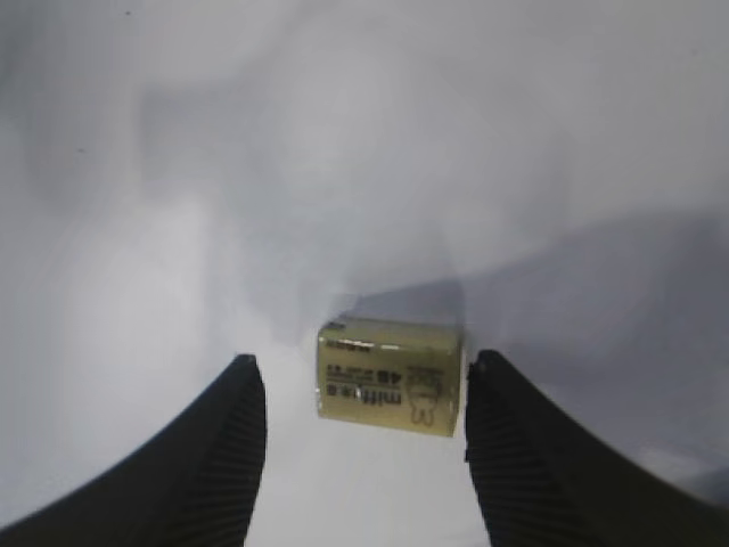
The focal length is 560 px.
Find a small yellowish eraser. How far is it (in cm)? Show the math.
Position in the image: (385, 373)
Edge pixels: (318, 368), (459, 382)
Apparent size = √((459 - 318)² + (382 - 368)²) = 142 px
Physical size ≈ 2.8 cm
Depth = focal length × physical size / apparent size = 560 × 2.8 / 142 = 11.0 cm
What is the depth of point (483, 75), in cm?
11.2
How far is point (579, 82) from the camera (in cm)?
11.1
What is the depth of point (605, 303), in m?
0.122
